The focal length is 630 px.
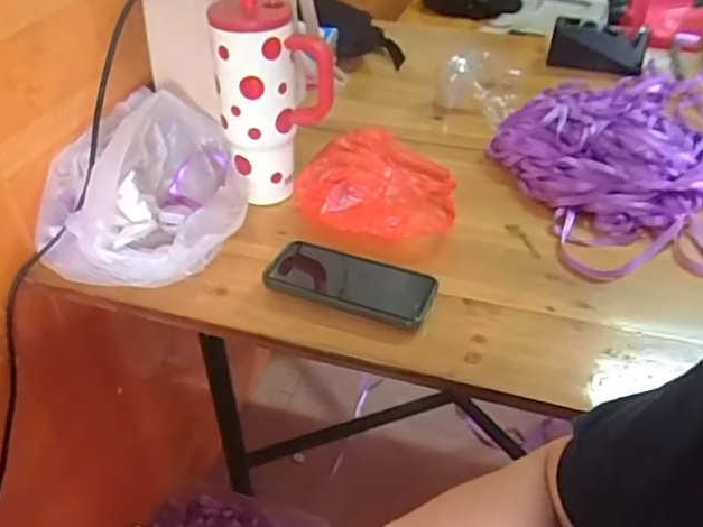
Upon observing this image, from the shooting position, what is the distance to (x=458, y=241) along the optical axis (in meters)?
0.684

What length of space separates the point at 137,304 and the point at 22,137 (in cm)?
21.4

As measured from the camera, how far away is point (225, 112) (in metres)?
0.676

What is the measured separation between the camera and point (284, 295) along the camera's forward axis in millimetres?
613

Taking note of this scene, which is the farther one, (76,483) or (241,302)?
(76,483)

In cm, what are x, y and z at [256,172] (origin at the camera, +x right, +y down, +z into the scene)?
(-10.9, -10.4, 71.7)

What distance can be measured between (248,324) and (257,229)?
154mm

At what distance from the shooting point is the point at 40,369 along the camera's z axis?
74.4 centimetres

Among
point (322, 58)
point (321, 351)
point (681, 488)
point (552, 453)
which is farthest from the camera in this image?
point (322, 58)

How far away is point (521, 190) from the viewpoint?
2.492ft

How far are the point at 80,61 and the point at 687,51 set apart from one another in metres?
1.002

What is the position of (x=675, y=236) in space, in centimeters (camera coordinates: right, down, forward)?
(34.9, -3.0, 68.7)

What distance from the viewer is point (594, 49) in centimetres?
100.2

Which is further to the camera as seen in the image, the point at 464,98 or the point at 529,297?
the point at 464,98

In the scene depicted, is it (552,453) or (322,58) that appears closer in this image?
(552,453)

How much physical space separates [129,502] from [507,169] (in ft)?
2.478

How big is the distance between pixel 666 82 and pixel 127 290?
84.1cm

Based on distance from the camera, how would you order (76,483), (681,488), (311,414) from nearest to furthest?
(681,488) → (76,483) → (311,414)

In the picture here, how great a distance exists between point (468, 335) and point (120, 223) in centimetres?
36.7

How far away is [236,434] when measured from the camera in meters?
1.089

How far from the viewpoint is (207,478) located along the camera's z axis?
113.5 cm

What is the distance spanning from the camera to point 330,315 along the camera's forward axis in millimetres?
593

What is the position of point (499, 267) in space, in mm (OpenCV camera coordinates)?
(153, 4, 657)
